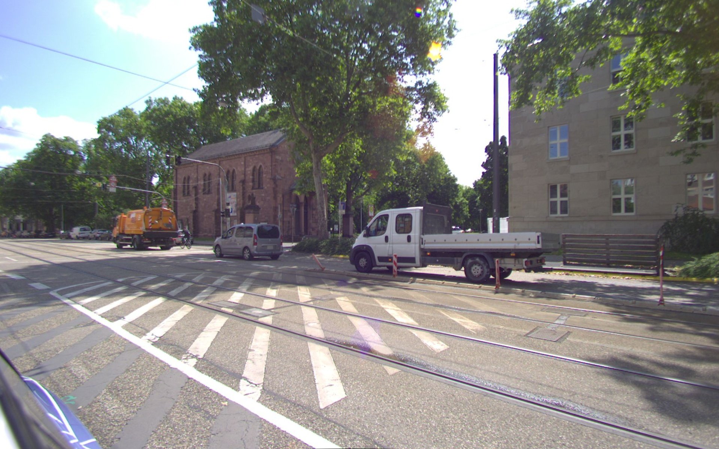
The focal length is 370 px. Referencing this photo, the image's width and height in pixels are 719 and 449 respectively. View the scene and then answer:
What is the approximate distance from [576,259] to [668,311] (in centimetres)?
838

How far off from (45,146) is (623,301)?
9054 centimetres

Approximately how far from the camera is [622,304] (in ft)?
23.7

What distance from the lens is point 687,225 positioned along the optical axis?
55.6 feet

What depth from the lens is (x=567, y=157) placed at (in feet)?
74.4

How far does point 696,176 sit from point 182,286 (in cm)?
2424

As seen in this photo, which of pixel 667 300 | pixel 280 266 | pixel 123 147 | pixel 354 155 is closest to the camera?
pixel 667 300

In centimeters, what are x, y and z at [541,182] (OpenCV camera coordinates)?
(1181, -252, 2353)

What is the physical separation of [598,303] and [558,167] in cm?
1794

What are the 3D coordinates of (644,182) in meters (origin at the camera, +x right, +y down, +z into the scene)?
(15.65, -2.11, 20.10)

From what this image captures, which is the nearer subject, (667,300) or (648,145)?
(667,300)

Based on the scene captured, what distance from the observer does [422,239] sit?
37.2 feet

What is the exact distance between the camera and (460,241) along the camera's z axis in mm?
10564

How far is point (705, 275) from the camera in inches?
446

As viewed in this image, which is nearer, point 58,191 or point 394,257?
point 394,257

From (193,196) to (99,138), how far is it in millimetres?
26237

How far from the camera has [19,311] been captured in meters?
7.52

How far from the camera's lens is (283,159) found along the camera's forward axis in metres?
39.9

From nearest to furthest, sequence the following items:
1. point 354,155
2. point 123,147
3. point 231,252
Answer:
point 231,252 < point 354,155 < point 123,147

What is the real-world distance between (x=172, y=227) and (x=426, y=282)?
22818mm

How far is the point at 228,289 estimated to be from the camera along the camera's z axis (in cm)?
1000

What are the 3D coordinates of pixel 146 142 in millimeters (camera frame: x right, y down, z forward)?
(-33503, -12694, 60278)

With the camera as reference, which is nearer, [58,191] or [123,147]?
[123,147]
